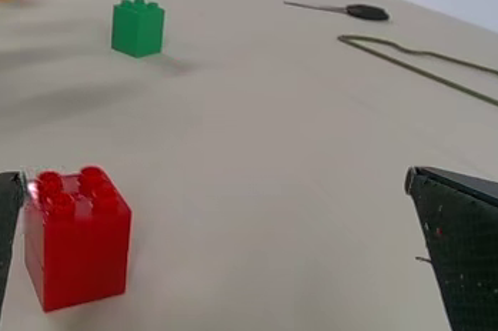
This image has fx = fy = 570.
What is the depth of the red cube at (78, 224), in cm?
20.6
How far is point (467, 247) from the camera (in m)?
0.085
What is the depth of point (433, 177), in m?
0.096
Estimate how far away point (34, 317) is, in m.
0.197
